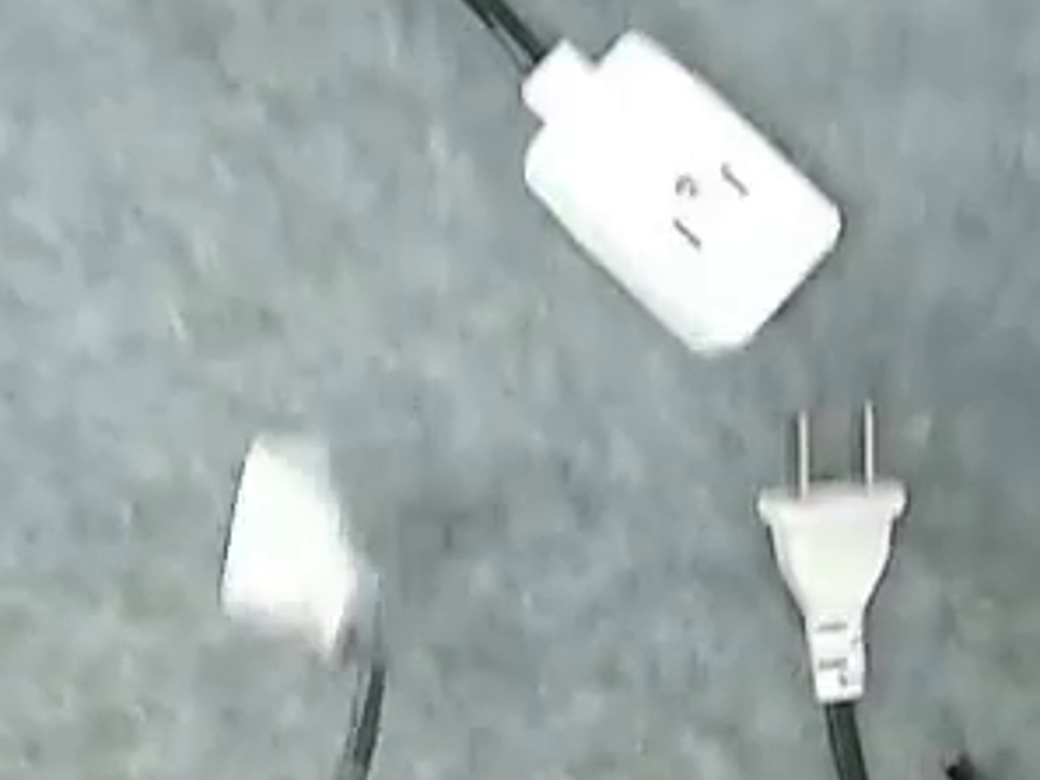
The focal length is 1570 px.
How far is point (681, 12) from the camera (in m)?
0.286
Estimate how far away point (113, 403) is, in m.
0.278
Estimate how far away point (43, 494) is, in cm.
27.8
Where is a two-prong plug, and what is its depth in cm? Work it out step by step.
Position in the image: (828, 529)
Endpoints: (782, 571), (892, 537)
Apparent size = sqrt((892 - 782)^2 + (571 - 537)^2) = 115 px
Real size: about 2.0 cm
Distance from the camera = focal length * real size / apparent size = 1570 * 2.0 / 115 = 27.3 cm
